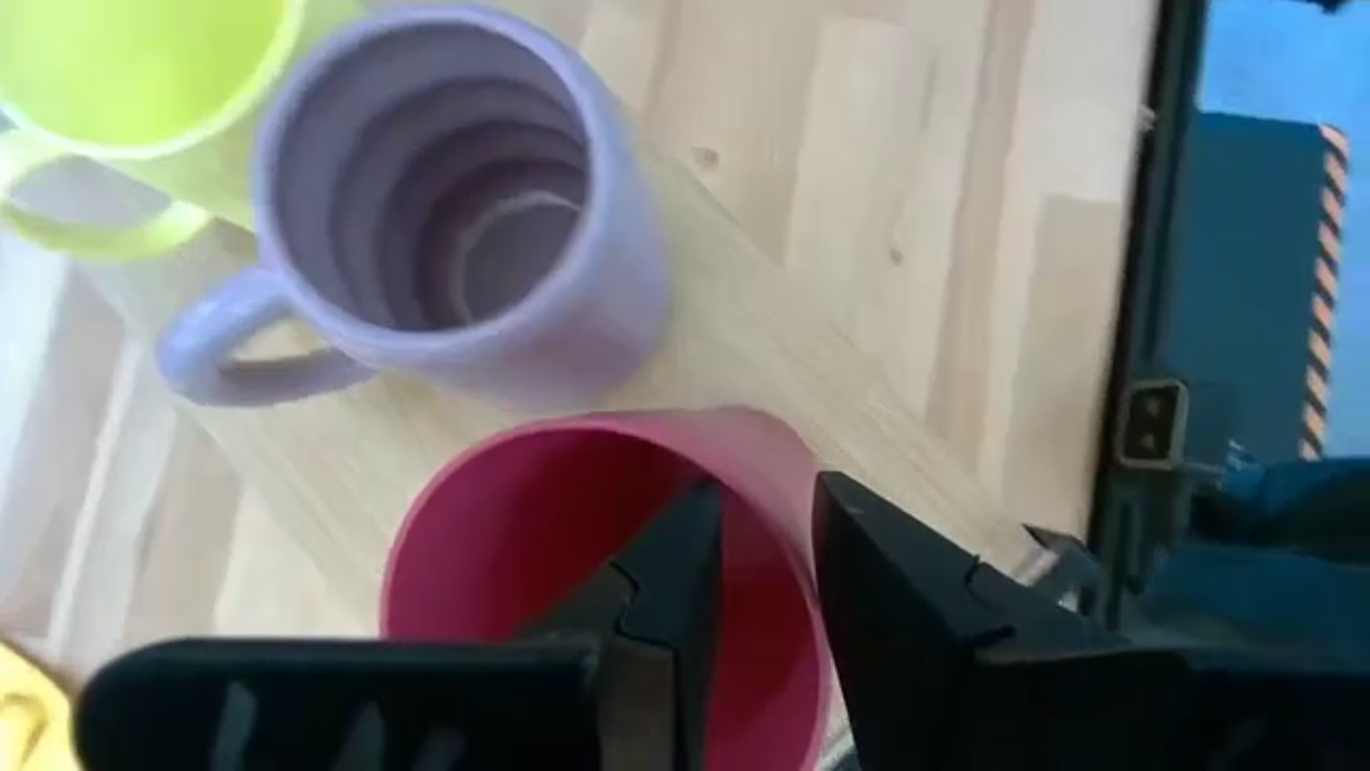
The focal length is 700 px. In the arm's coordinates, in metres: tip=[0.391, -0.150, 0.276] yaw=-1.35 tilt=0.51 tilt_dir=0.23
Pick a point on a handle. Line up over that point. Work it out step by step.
Handle: pixel (245, 307)
Where the gripper would land: (713, 506)
Gap right in the image ≈ -0.112 m
Gap up in the image ≈ 0.045 m
Image right, in the arm's axes = (cos(yaw), sin(yaw)) = (cos(-1.35), sin(-1.35)) = (0.219, -0.976)
Image up, in the arm's axes = (-sin(yaw), cos(yaw)) = (0.976, 0.219)
Move = gap right · image right + gap up · image up = -0.112 · (0.219, -0.976) + 0.045 · (0.976, 0.219) = (0.019, 0.119) m
New position = tip + move = (0.391, -0.150) + (0.019, 0.119) = (0.410, -0.031) m
Distance to move = √(0.019² + 0.119²) = 0.121 m
Lined up already (within 0.02 m)? 0.121 ≥ 0.02, so no
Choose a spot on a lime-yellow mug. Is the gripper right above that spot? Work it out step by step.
Lime-yellow mug: pixel (140, 78)
Where the gripper would land: (713, 506)
Gap right in the image ≈ -0.170 m
Gap up in the image ≈ 0.122 m
Image right, in the arm's axes = (cos(yaw), sin(yaw)) = (cos(-1.35), sin(-1.35)) = (0.219, -0.976)
Image up, in the arm's axes = (-sin(yaw), cos(yaw)) = (0.976, 0.219)
Move = gap right · image right + gap up · image up = -0.170 · (0.219, -0.976) + 0.122 · (0.976, 0.219) = (0.082, 0.193) m
New position = tip + move = (0.391, -0.150) + (0.082, 0.193) = (0.473, 0.043) m
Distance to move = √(0.082² + 0.193²) = 0.210 m
Lined up (within 0.02 m)? 0.210 ≥ 0.02, so no
